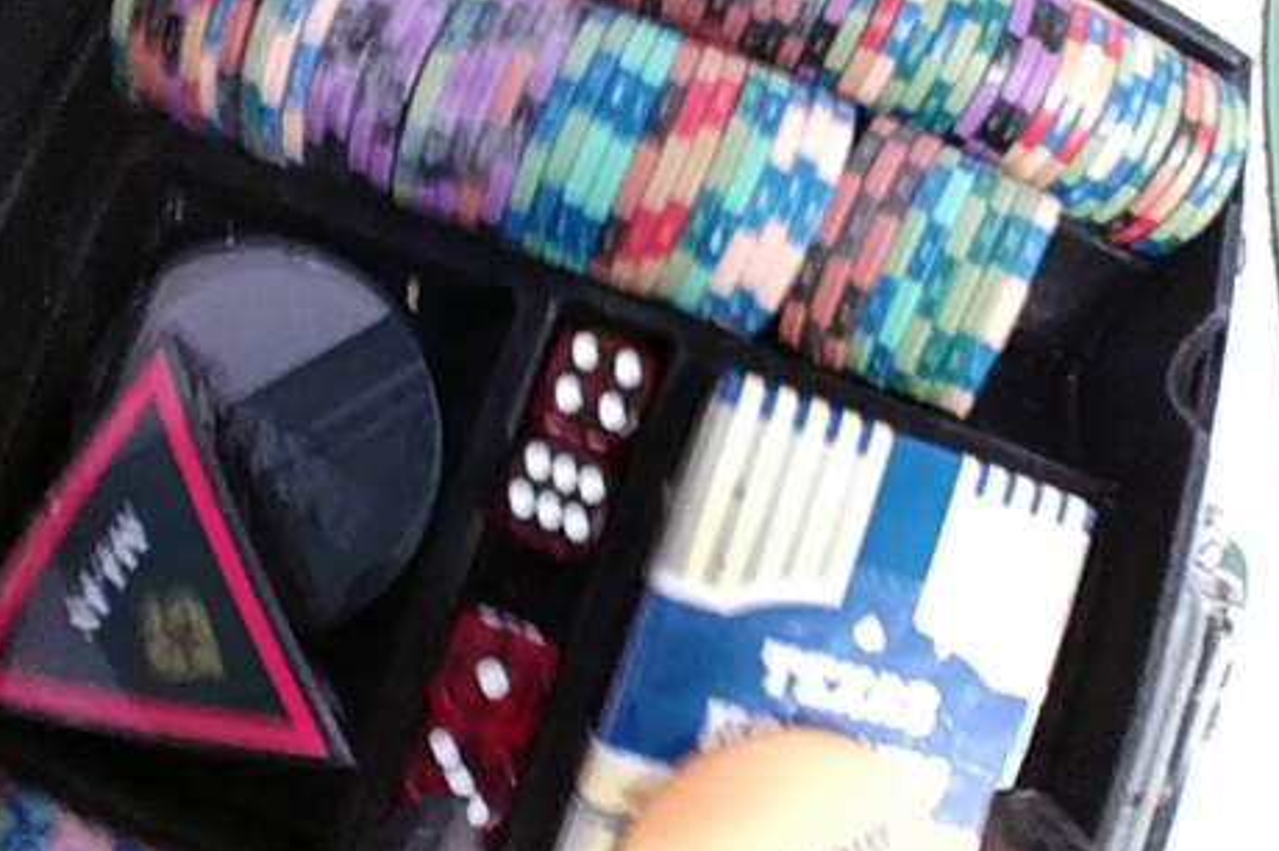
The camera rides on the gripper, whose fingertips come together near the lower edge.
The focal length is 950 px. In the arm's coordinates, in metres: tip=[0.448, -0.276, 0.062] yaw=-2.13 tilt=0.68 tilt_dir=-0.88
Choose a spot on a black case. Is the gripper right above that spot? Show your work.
Black case: at (31, 201)
Going straight down, the gripper lands at: (673, 776)
Gap right in the image ≈ -0.096 m
Gap up in the image ≈ 0.077 m
Image right, in the arm's axes = (cos(yaw), sin(yaw)) = (cos(-2.13), sin(-2.13)) = (-0.531, -0.848)
Image up, in the arm's axes = (-sin(yaw), cos(yaw)) = (0.848, -0.531)
Move = gap right × image right + gap up × image up = -0.096 × (-0.531, -0.848) + 0.077 × (0.848, -0.531) = (0.116, 0.041) m
Target = tip + move = (0.448, -0.276) + (0.116, 0.041) = (0.564, -0.235) m
Distance to move = √(0.116² + 0.041²) = 0.123 m
Lined up (within 0.02 m)? 0.123 ≥ 0.02, so no
